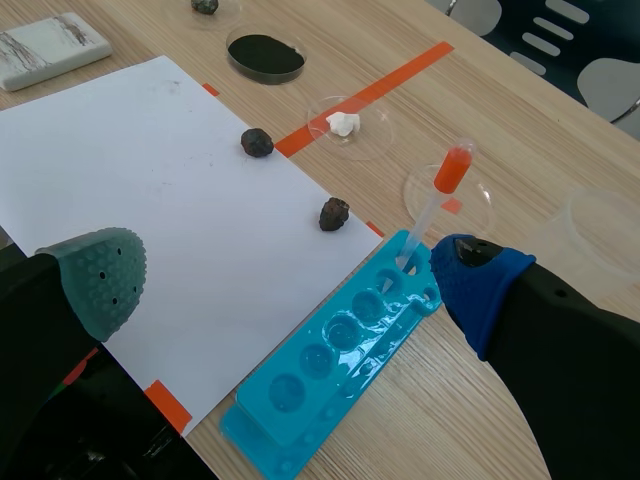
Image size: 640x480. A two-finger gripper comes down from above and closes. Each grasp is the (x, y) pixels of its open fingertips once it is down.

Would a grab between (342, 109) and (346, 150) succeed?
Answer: Yes

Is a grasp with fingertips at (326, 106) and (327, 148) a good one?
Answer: No

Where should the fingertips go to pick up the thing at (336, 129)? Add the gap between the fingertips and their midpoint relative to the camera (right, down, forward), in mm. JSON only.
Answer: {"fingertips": [[307, 124], [375, 130]], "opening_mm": 73, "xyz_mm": [16, -113, 400]}

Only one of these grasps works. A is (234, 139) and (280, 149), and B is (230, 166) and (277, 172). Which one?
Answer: A

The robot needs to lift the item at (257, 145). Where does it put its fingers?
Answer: [[215, 139], [297, 155]]

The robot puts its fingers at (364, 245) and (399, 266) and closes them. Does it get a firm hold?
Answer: No

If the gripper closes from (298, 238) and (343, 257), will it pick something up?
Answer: No

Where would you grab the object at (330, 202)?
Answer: [[309, 209], [356, 229]]

